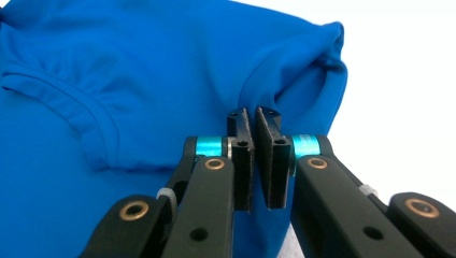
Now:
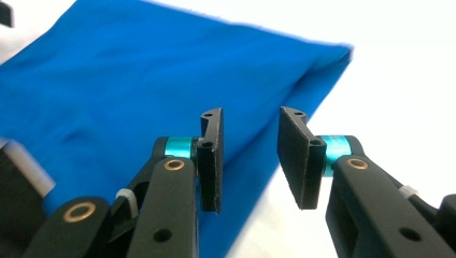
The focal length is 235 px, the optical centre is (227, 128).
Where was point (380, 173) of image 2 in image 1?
on the gripper
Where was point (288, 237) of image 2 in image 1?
out of view
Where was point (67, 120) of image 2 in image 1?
out of view
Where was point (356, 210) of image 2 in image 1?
on the gripper
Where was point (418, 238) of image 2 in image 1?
on the gripper
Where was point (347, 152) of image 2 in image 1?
on the gripper
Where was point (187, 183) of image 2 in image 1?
on the gripper
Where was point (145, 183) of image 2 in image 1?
on the gripper
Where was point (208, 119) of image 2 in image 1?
on the gripper
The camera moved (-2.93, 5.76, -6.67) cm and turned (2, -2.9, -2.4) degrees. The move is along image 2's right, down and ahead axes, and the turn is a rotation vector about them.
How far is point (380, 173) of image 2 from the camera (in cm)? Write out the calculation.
Same point in image 1: it moves with the camera, so can't triangulate
Depth ~ 6.4 cm
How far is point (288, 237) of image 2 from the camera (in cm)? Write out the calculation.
Same point in image 1: out of view, so can't triangulate
Depth ~ 13.0 cm
